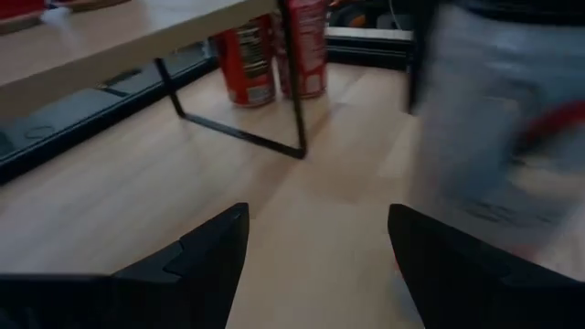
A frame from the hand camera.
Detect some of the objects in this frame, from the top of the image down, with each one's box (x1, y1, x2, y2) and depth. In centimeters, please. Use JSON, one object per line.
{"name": "red soda can", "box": [271, 0, 327, 98], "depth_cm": 31.9}
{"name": "red soda can", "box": [214, 16, 275, 107], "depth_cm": 33.3}

